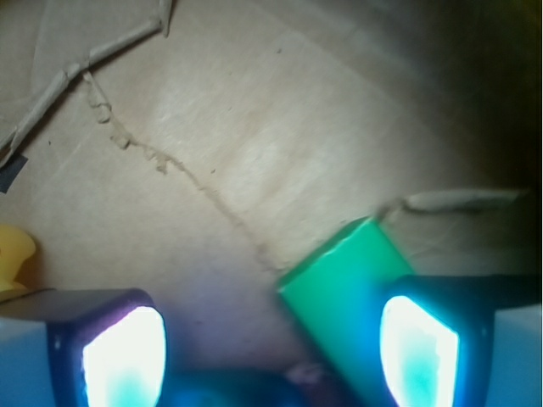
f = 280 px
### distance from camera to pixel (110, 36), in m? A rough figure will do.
Roughly 0.09 m from the viewpoint.

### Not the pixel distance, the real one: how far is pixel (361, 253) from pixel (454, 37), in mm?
approx 80 mm

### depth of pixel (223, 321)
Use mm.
78 mm.

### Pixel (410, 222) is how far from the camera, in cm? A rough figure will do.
I'd estimate 8 cm.

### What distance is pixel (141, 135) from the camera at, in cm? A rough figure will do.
Looks like 9 cm.

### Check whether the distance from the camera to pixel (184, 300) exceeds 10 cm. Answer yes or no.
No

